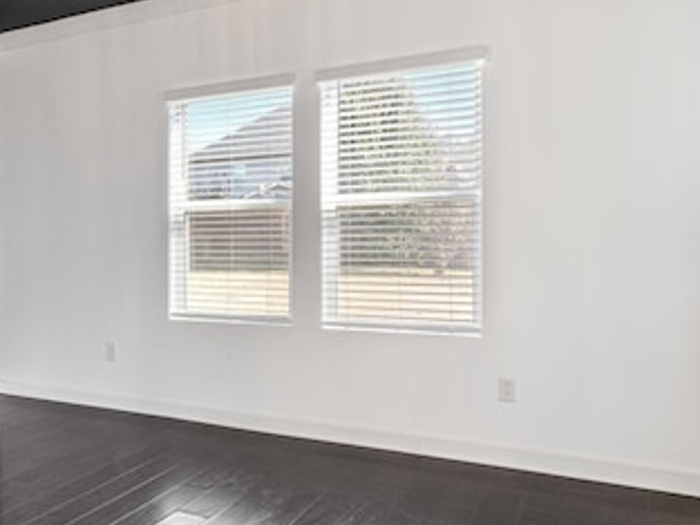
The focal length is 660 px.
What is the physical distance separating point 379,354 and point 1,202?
3337mm

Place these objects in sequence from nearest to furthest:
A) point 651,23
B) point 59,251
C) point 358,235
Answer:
1. point 651,23
2. point 358,235
3. point 59,251

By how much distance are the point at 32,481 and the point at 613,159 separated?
3295 millimetres

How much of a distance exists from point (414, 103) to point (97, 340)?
2802 mm

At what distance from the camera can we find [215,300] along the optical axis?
431 cm

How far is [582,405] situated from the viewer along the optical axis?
3.47 m

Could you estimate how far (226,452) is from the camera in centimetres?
371

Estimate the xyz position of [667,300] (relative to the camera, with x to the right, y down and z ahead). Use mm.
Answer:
(1458, 174, 3339)

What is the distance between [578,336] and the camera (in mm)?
3474

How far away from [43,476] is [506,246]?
2.68 metres

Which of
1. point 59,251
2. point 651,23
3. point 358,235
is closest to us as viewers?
point 651,23

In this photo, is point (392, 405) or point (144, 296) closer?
point (392, 405)

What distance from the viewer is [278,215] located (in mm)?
4156

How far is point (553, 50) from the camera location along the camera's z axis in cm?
349

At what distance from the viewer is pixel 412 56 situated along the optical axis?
3.75 metres

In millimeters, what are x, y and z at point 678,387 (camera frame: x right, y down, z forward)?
(1500, 580, 3335)

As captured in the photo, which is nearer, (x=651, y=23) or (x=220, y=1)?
(x=651, y=23)

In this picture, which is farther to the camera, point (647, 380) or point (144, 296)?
point (144, 296)

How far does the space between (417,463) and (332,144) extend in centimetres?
188

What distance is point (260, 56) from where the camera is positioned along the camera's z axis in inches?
163

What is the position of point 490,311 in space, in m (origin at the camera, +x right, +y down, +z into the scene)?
(0.71, 0.26, 3.62)

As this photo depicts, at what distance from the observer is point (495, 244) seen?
3617mm

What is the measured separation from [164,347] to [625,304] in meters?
2.82
